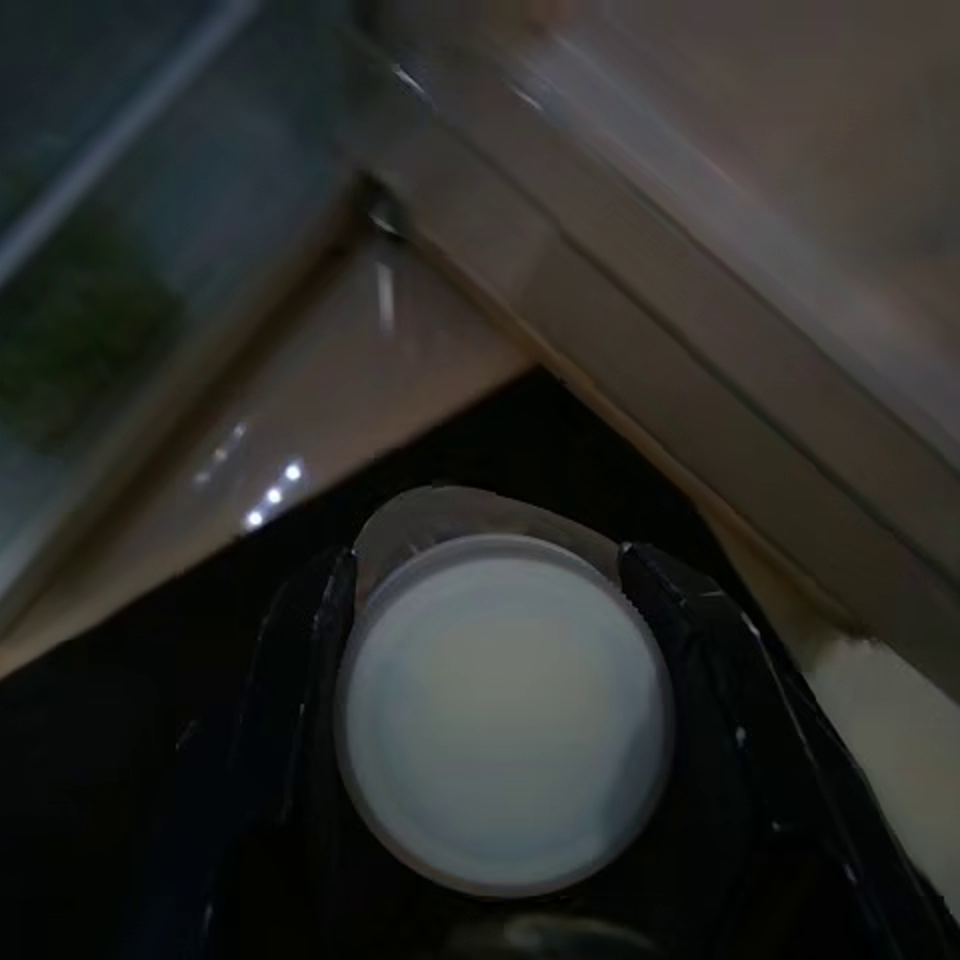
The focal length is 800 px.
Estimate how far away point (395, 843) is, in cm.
7.6
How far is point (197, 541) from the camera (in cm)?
63.3
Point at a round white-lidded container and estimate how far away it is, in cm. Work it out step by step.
Position in the image: (501, 713)
Opposite edges: (338, 674), (674, 717)
Size in the image = √((674 − 338)² + (717 − 674)²) = 339 px
Physical size ≈ 3.4 cm
Depth = focal length × physical size / size in the image = 800 × 3.4 / 339 = 8.0 cm
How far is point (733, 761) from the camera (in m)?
0.069
